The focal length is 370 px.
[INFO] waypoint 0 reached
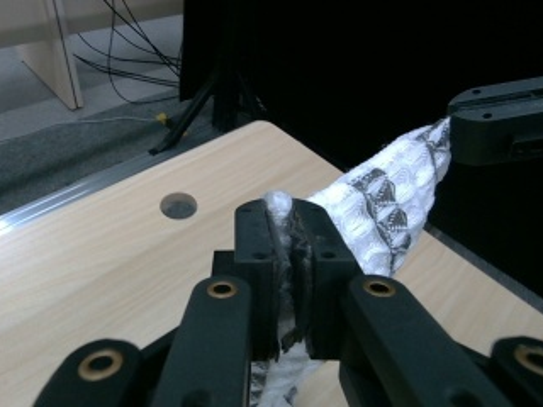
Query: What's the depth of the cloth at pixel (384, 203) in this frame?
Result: 5.9 inches.
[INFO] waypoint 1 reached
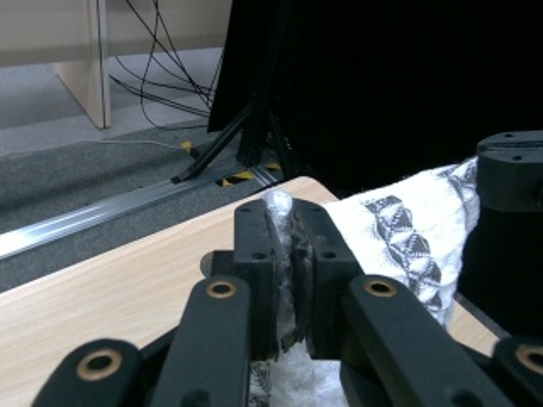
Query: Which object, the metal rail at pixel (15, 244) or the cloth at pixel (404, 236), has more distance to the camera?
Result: The metal rail.
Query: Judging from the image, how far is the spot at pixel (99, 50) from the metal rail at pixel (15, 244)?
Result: 30.3 inches.
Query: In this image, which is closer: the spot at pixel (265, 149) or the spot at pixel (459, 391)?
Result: The spot at pixel (459, 391).
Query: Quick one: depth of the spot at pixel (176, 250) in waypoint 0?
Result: 17.3 inches.
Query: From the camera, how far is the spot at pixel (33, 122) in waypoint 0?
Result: 57.1 inches.
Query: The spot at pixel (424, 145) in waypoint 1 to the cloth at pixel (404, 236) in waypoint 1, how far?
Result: 38.9 inches.
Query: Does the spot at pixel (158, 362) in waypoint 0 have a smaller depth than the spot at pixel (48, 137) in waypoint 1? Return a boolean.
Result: True
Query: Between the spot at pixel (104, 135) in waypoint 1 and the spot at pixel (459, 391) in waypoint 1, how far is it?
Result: 66.9 inches.
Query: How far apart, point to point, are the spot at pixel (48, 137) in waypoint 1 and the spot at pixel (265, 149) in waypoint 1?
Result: 36.3 inches.
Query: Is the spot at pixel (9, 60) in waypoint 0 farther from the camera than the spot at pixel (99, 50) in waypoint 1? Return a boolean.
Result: True
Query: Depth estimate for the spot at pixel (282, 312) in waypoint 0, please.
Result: 3.5 inches.
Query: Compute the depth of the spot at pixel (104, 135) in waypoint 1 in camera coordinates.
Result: 60.7 inches.
